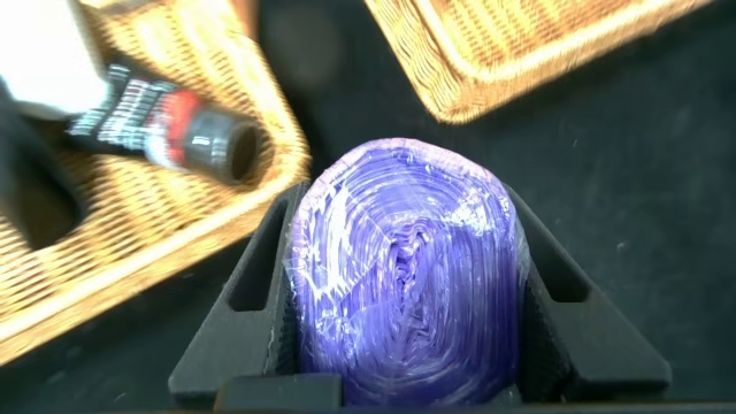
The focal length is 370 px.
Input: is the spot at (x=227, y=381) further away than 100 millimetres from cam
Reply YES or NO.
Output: NO
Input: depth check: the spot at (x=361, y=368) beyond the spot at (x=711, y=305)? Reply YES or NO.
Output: NO
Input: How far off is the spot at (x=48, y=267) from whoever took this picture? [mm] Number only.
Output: 240
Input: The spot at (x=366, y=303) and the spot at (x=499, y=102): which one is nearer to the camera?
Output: spot at (x=366, y=303)
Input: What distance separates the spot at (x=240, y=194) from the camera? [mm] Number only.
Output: 260
